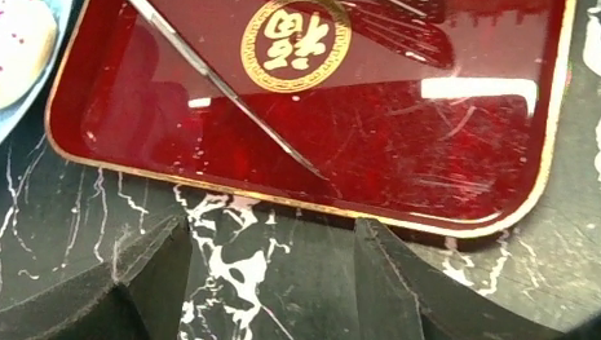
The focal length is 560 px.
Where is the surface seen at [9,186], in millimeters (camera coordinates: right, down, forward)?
(-162, 9, 309)

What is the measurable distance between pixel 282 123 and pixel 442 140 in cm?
7.4

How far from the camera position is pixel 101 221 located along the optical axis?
0.926 feet

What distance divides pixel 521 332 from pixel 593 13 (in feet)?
0.662

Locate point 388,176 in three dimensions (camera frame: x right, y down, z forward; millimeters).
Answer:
(37, 3, 238)

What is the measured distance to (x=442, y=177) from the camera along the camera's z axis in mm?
230

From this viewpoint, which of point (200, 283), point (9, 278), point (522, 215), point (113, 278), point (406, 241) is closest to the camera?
point (113, 278)

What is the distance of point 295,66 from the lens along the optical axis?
0.877ft

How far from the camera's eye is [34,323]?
0.078m

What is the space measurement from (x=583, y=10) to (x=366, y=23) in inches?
3.62

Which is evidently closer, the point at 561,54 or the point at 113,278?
the point at 113,278

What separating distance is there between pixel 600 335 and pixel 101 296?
7.4 centimetres

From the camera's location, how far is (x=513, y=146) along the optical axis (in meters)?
0.224

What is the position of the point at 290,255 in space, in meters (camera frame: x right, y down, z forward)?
(-0.005, 0.037, 0.245)

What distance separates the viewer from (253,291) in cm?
24.5

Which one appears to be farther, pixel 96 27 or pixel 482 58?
pixel 96 27

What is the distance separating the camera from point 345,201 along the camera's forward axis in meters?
0.241

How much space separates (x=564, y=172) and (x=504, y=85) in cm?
4.3

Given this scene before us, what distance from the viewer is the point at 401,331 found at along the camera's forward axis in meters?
0.086

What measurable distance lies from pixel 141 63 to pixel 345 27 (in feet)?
0.370

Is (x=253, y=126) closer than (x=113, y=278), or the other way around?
(x=113, y=278)

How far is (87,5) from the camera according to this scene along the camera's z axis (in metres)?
0.302

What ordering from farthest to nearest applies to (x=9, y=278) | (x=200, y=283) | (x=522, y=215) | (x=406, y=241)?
(x=9, y=278), (x=200, y=283), (x=406, y=241), (x=522, y=215)
